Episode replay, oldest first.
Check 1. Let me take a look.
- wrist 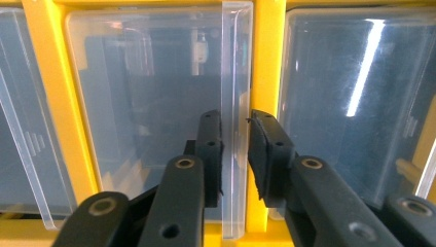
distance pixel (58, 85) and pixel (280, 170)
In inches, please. 3.7in
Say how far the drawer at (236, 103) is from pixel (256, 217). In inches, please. 2.2in
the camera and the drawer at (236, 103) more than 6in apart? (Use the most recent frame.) No
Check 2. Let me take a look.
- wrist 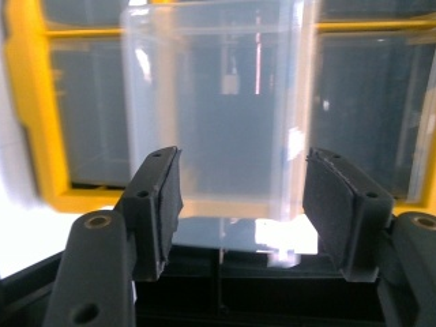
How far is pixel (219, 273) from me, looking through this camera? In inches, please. 45.6in
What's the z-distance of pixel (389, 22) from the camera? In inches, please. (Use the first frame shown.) 4.4in
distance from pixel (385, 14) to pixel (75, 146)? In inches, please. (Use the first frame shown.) 6.3in
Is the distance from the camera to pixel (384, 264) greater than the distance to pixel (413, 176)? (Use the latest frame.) No
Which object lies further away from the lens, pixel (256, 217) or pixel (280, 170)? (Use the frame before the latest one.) Pixel (256, 217)
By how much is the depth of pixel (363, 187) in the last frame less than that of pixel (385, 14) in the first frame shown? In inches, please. 1.3in
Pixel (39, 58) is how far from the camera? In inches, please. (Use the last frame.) 8.3in
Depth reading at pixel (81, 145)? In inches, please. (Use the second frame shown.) 9.3in
